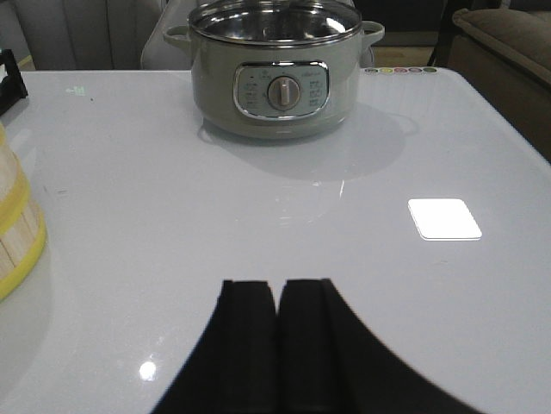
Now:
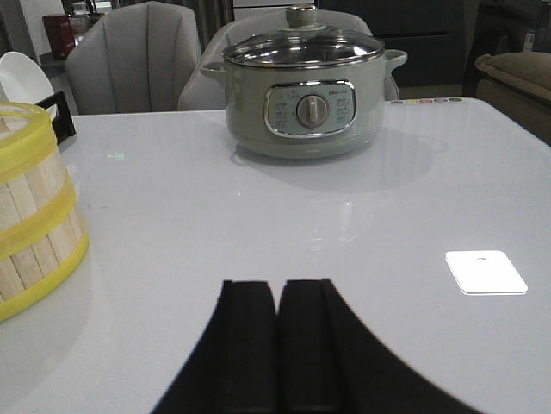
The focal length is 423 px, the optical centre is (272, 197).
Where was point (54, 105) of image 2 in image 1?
[2, 65]
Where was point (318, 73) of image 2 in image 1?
[292, 53]
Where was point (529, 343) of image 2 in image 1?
[482, 356]
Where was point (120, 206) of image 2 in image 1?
[80, 191]
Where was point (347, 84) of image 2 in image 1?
[321, 65]
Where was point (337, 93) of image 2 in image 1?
[310, 75]
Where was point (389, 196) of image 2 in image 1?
[359, 186]
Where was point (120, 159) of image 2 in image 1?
[79, 131]
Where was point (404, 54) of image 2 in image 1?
[381, 29]
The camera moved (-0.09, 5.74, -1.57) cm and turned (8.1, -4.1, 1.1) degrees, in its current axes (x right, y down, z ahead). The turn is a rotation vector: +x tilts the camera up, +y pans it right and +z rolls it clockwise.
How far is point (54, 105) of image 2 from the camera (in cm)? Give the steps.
Match in image 1: (2, 65)
Lens distortion: small
Without the rotation = (2, 65) rotated by (-8.1, 4.1, -1.1) degrees = (49, 137)
Shift in y = 137 - 105 = 32 px
Pixels from centre = 137 - 197 = -60 px
Depth = (focal length · move down - pixels from centre · move ahead) / shift = (423 · 5.74 - (-60) · (-1.57)) / 32 = (2428.02 - 94.2) / 32 = 2333.82 / 32 = 72.9 cm
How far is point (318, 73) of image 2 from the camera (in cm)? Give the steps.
Match in image 1: (292, 53)
Lens distortion: small
Without the rotation = (292, 53) rotated by (-8.1, 4.1, -1.1) degrees = (319, 116)
Shift in y = 116 - 73 = 43 px
Pixels from centre = 116 - 197 = -81 px
Depth = (focal length · move down - pixels from centre · move ahead) / shift = (423 · 5.74 - (-81) · (-1.57)) / 43 = (2428.02 - 127.17) / 43 = 2300.85 / 43 = 53.5 cm
